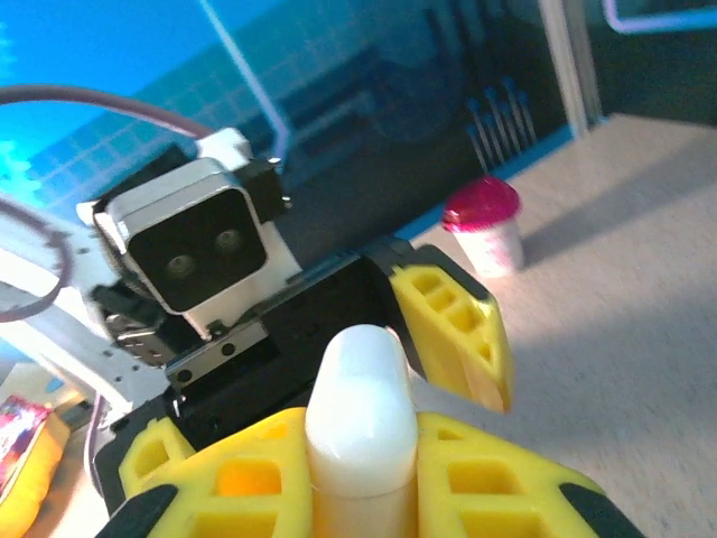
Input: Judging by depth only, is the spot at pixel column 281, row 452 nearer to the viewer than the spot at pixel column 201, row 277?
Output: Yes.
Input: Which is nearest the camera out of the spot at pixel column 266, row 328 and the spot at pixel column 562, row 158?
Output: spot at pixel column 266, row 328
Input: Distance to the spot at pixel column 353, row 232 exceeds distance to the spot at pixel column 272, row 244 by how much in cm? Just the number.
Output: 62.2
